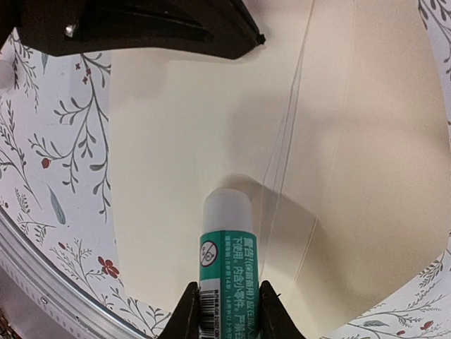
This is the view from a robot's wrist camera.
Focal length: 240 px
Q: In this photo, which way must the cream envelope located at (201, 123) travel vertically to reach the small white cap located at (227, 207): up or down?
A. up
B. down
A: B.
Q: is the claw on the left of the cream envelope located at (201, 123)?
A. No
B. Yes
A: A.
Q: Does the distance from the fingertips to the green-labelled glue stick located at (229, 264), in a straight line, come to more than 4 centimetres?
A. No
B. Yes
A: A.
